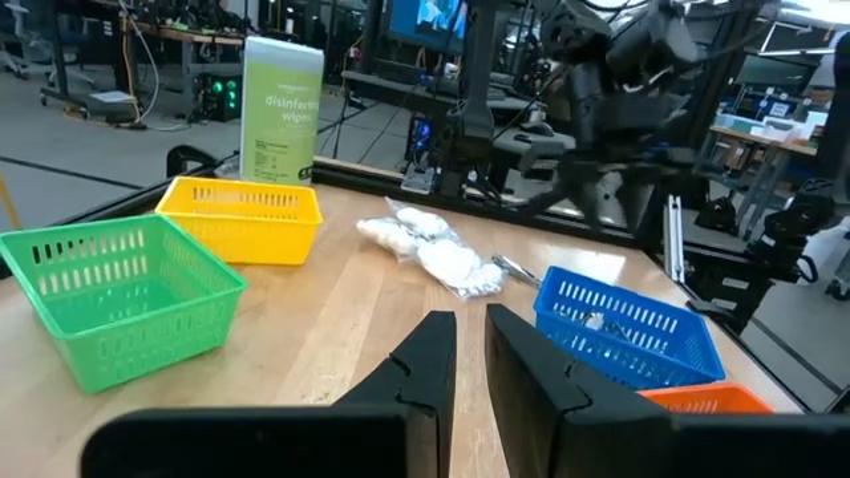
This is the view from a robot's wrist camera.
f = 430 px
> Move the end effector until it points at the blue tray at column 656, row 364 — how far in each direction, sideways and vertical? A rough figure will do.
Right 7 inches, down 6 inches
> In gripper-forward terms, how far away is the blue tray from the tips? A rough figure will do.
Roughly 8 inches
